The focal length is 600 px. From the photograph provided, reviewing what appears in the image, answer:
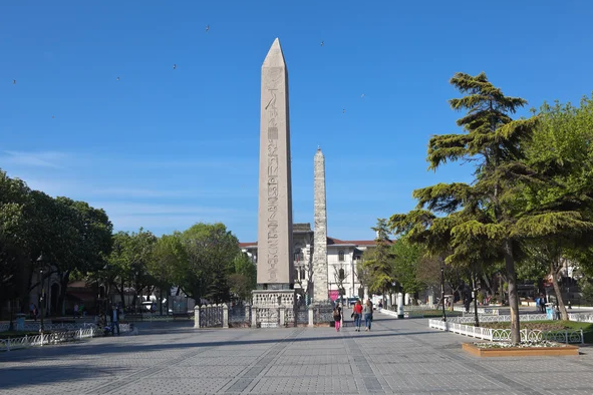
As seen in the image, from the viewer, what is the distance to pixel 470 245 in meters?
16.8

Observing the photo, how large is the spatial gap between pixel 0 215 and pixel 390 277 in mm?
36349

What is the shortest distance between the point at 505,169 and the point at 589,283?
153 ft

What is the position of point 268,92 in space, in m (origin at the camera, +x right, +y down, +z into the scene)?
(-1.44, -5.38, 30.98)

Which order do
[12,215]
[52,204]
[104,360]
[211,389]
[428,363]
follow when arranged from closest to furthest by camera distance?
[211,389]
[428,363]
[104,360]
[12,215]
[52,204]

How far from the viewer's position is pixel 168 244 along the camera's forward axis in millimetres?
64753

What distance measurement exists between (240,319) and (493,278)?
168 feet

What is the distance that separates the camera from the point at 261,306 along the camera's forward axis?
1277 inches

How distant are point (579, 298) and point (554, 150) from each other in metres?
45.7

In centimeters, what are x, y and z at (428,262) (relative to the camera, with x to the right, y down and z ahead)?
(1266, 619, 5773)

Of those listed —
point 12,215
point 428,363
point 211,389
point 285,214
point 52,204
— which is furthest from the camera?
point 52,204

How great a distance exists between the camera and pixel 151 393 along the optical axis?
11.0m

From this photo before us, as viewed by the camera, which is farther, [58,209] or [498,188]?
[58,209]

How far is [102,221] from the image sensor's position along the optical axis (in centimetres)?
6201

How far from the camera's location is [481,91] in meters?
18.3

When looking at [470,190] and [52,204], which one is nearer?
[470,190]

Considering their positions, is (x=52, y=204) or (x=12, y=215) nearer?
(x=12, y=215)

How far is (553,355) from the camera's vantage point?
15777 millimetres

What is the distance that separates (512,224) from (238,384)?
908 centimetres

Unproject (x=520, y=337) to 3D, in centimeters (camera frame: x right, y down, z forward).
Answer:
(631, 395, 1702)

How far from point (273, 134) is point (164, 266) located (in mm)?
34852

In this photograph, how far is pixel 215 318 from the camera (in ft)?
117

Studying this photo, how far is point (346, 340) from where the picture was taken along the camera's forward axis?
2368 centimetres
